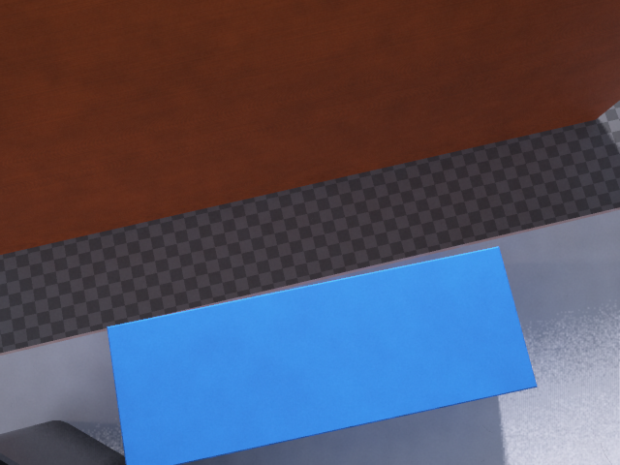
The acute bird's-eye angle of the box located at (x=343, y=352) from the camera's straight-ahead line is 77°.
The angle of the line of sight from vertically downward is 11°.
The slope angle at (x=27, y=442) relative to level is 90°.
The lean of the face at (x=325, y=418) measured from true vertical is 90°.
